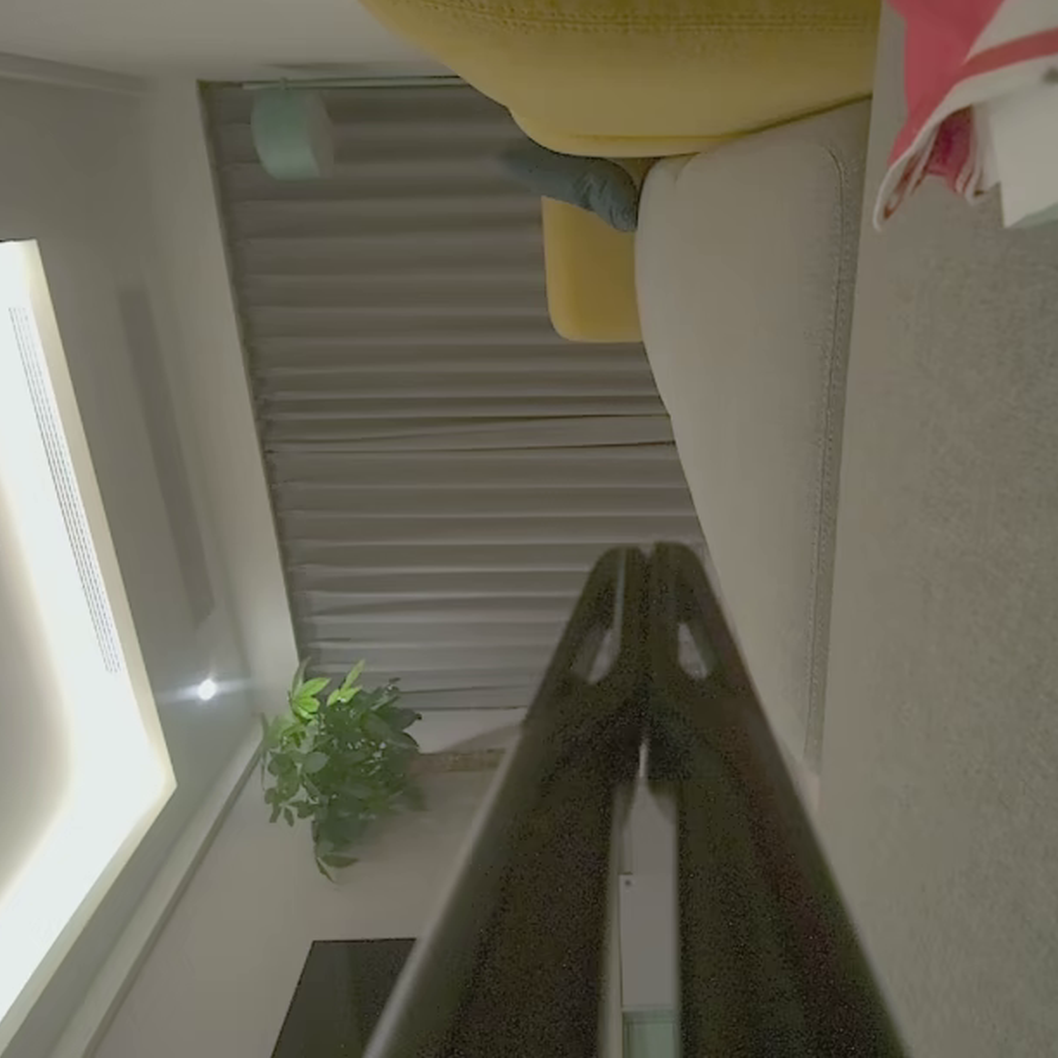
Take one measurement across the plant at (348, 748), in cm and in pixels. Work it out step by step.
Physical size ≈ 72.3 cm
Edge pixels: (272, 812), (400, 706)
Size in the image = sqrt((400 - 272)^2 + (812 - 706)^2) = 166 px
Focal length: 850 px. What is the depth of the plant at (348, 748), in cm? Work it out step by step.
Distance = focal length * physical size / size in the image = 850 * 72.3 / 166 = 370.2 cm
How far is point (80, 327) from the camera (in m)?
3.111
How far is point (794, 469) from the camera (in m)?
0.665
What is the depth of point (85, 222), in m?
3.133
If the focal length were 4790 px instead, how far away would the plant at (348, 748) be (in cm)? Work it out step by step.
Distance = focal length * physical size / size in the image = 4790 * 72.3 / 166 = 2086.2 cm
